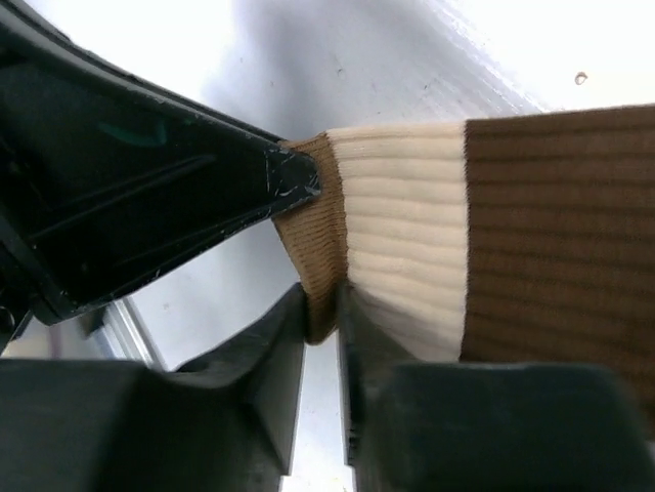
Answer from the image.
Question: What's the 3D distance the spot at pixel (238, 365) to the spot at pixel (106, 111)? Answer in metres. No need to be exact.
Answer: roughly 0.07m

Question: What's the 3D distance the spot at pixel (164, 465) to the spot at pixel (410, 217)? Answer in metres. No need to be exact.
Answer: roughly 0.10m

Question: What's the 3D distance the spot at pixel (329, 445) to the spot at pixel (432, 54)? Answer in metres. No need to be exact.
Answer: roughly 0.16m

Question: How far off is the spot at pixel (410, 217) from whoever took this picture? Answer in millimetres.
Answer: roughly 126mm

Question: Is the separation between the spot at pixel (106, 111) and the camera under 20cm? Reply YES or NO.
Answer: YES

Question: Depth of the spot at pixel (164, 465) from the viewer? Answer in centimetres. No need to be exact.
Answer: roughly 4cm

